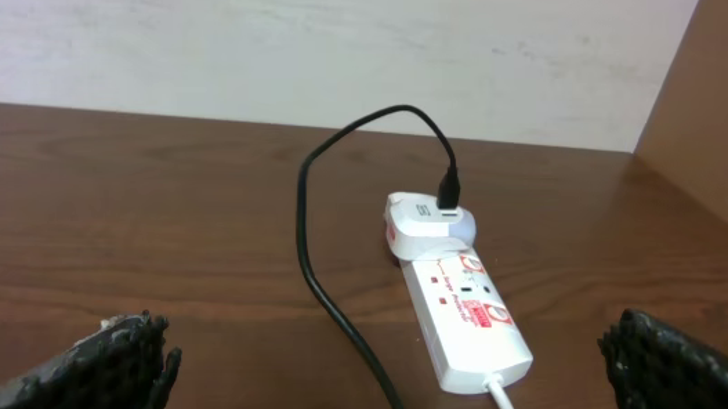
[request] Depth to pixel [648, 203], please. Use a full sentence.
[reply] The depth of pixel [648, 203] is 0.559 meters.
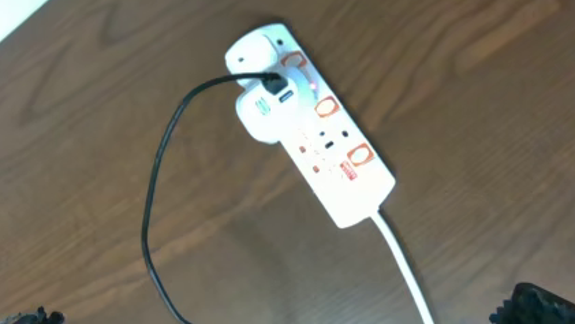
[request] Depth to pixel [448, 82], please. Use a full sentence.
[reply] The depth of pixel [448, 82] is 0.412 meters.
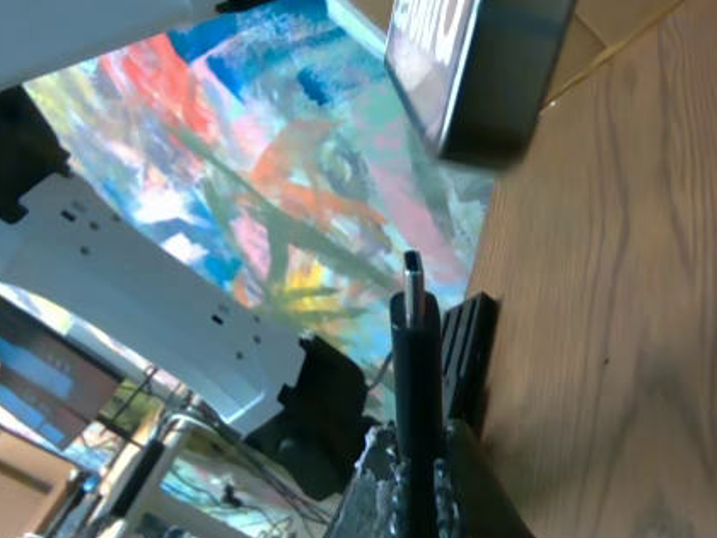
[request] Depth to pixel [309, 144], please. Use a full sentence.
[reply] The depth of pixel [309, 144] is 0.972 meters.
